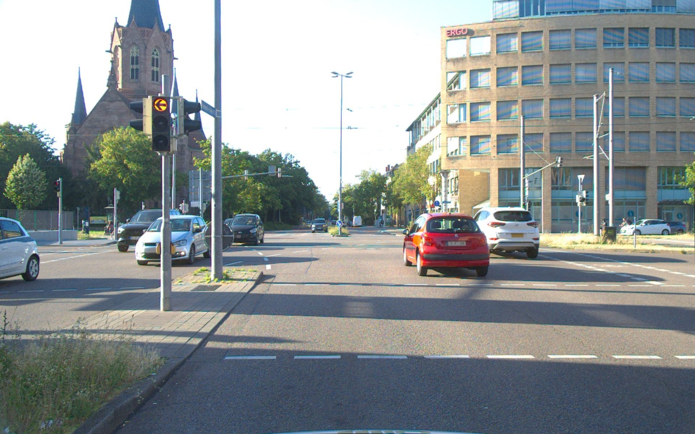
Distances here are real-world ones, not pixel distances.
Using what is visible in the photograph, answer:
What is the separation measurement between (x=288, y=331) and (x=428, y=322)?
1.97 meters

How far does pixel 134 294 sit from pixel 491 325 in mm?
6915

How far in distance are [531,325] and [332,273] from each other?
7157 millimetres

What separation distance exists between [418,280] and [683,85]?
61.7 m

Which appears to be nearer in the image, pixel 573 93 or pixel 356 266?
pixel 356 266

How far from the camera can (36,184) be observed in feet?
178

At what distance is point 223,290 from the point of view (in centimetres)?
1147

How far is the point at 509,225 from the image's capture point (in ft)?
61.0

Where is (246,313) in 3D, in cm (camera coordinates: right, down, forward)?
(-165, 147, 905)

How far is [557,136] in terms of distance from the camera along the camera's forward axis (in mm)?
62920

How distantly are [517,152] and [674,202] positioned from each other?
57.1 feet

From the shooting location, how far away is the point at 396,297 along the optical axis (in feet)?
35.0

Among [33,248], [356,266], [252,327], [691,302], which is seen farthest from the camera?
[356,266]

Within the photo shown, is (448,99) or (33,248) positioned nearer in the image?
(33,248)

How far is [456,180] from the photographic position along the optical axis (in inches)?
3050

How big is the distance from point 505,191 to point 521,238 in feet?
156

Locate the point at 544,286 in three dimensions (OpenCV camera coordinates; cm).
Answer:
(399, 146, 1221)

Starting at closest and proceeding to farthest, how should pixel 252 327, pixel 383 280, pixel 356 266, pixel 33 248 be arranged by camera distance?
pixel 252 327 → pixel 383 280 → pixel 33 248 → pixel 356 266

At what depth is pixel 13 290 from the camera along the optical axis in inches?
501

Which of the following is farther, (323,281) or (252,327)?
(323,281)

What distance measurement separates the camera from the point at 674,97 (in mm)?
62451

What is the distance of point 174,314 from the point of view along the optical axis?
8853mm

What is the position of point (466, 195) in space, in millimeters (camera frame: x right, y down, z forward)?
(14717, -2204, 75850)
